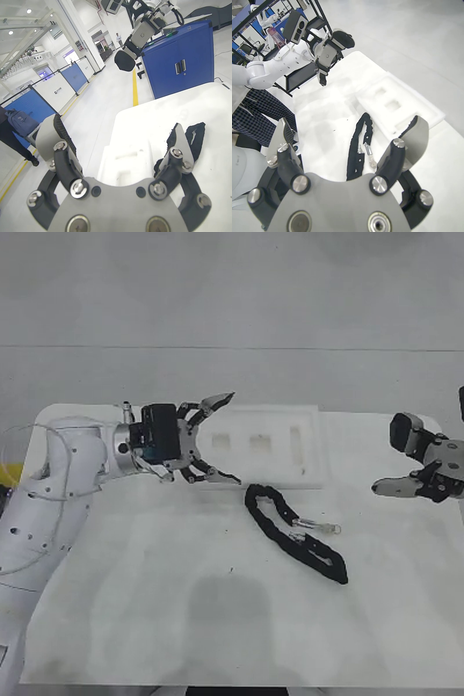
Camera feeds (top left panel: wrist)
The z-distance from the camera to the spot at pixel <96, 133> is 1.8 m.
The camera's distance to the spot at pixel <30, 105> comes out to 2.7 m.
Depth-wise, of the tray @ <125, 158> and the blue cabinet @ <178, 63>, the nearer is the tray.
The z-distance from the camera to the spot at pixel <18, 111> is 1.7 m.
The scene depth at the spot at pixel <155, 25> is 0.2 m.
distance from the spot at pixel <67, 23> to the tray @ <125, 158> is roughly 6.7 m
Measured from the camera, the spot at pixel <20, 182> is 1.8 m away.
